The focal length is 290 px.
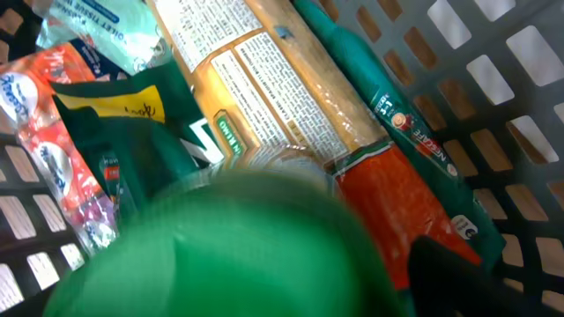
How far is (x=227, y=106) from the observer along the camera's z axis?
15.5 cm

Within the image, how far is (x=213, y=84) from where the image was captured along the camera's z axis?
0.158 m

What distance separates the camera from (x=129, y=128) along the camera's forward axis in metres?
0.159

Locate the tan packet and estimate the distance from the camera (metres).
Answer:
(283, 105), 0.150 metres

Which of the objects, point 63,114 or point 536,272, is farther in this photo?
point 536,272

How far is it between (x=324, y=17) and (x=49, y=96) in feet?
0.605

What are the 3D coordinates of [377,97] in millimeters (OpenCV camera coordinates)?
(61, -37, 178)

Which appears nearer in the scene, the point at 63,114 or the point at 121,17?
the point at 63,114

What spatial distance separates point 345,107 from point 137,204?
123 mm

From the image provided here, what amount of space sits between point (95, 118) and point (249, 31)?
3.74 inches

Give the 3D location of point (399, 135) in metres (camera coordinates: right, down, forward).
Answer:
(0.073, -0.013, 0.174)

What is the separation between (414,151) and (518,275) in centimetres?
10.1

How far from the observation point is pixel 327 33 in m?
0.189

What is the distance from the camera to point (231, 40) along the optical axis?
159 millimetres

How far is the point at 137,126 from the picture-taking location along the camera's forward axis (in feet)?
0.532

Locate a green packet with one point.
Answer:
[237, 251]

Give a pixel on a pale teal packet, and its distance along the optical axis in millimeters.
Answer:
[97,21], 186 millimeters

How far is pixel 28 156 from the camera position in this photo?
0.181 m

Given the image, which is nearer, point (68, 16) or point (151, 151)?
point (151, 151)

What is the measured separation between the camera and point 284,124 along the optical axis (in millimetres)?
149

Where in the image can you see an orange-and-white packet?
(74,158)
